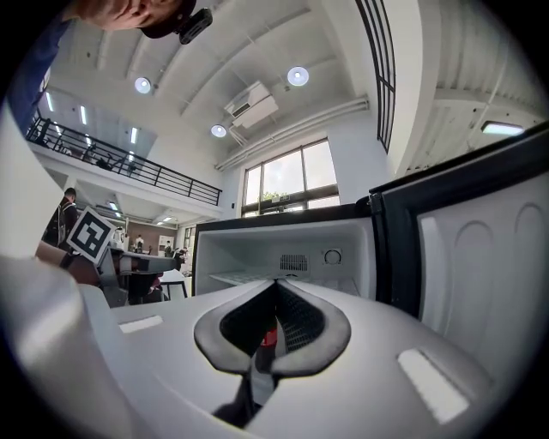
Compared with pixel <371, 134>, is pixel <302, 169> farther from the camera? Yes or no?

Yes.

Compared with pixel <266, 111>, is pixel <283, 178> farther from the camera? Yes or no?

Yes.

Compared with pixel <290, 222>, is pixel <298, 149> farther from the camera? Yes or no?

Yes.

